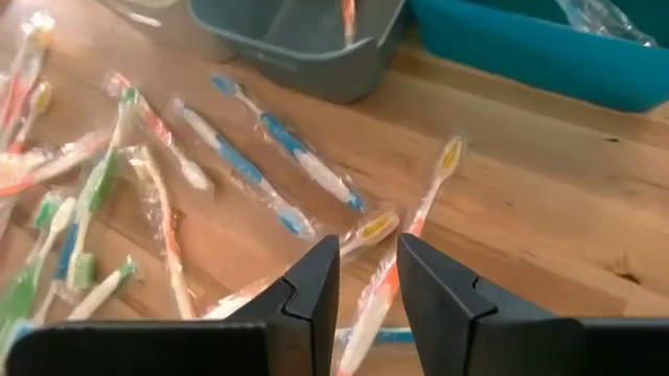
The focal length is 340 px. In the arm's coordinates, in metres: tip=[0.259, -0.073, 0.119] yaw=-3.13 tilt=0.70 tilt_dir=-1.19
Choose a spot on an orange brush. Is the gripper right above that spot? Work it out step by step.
Orange brush: at (381, 296)
Where the gripper would land: (412, 267)
Offset right in the image ≈ -0.019 m
Offset up in the image ≈ -0.019 m
Image right, in the arm's axes = (cos(yaw), sin(yaw)) = (cos(-3.13), sin(-3.13)) = (-1.000, -0.012)
Image up, in the arm's axes = (-sin(yaw), cos(yaw)) = (0.012, -1.000)
Move = offset right * image right + offset up * image up = -0.019 * (-1.000, -0.012) + (-0.019) * (0.012, -1.000) = (0.019, 0.019) m
Goal = tip + move = (0.259, -0.073) + (0.019, 0.019) = (0.278, -0.054) m
Distance to move = sqrt(0.019^2 + 0.019^2) = 0.027 m
Lined up (within 0.02 m)? 0.027 >= 0.02, so no
